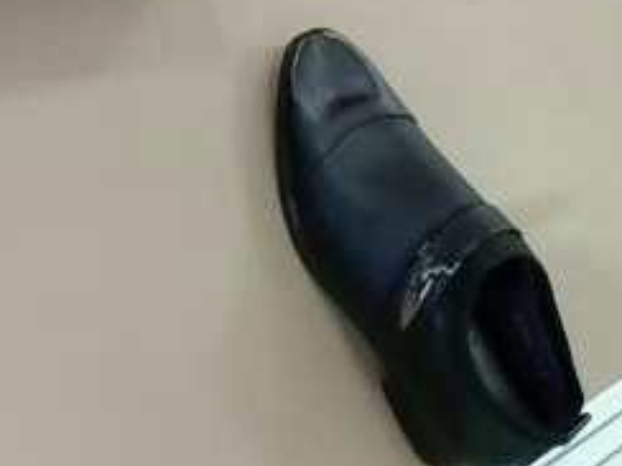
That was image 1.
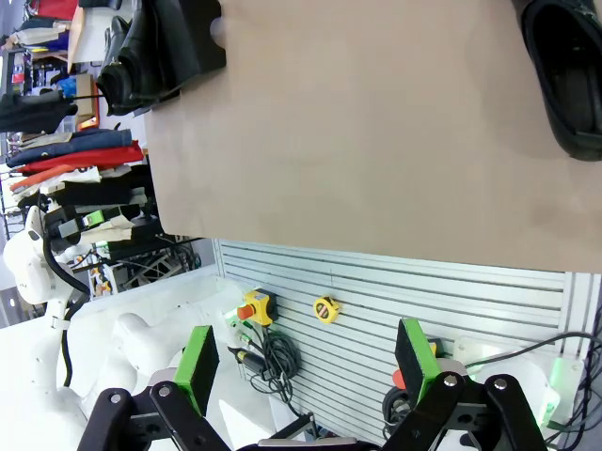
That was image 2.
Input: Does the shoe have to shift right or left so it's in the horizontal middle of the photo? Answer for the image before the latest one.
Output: left
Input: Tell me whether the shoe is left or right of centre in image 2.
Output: left
